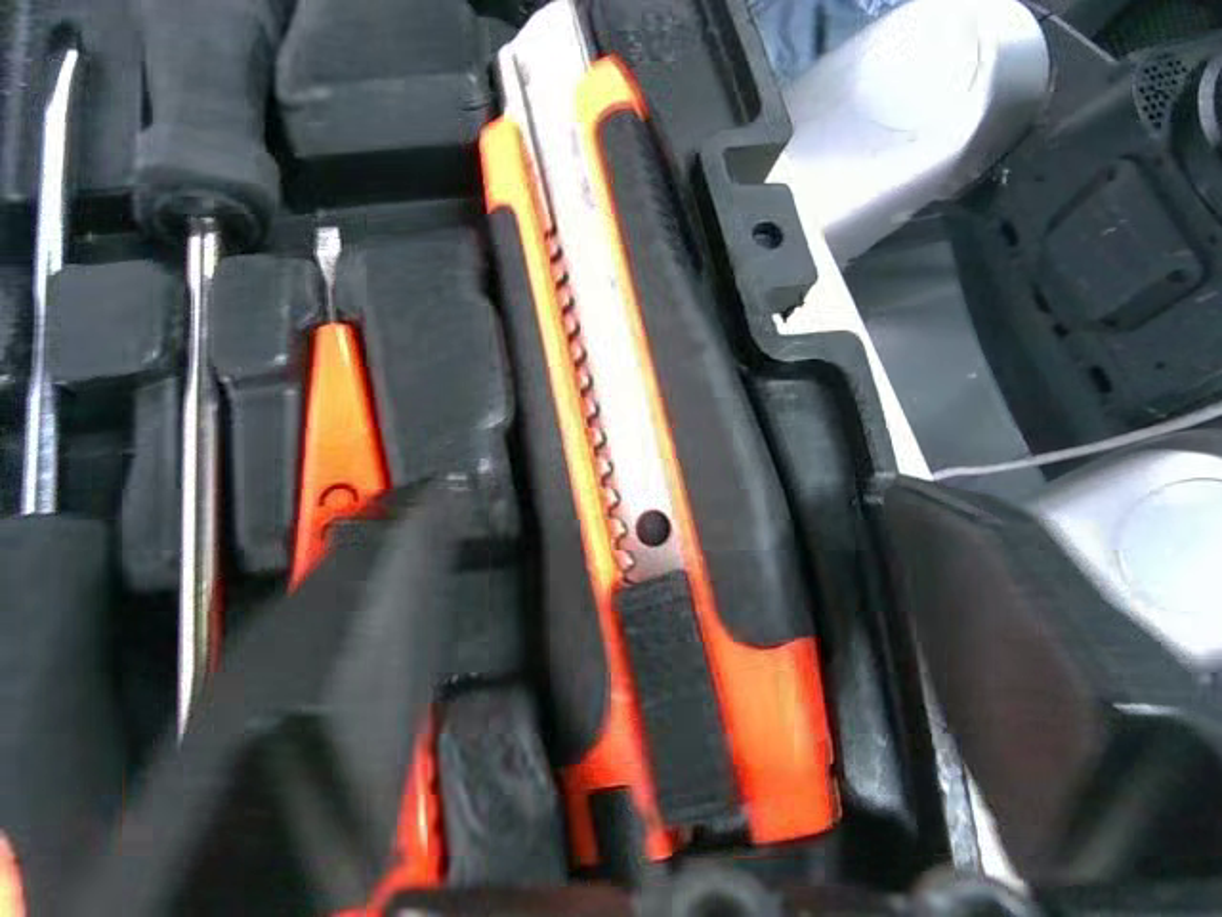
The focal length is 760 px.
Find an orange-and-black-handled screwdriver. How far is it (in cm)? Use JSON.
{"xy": [694, 734], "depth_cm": 9.5}
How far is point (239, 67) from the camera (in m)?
0.127
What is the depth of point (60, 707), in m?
0.092
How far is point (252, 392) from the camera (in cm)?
11.1
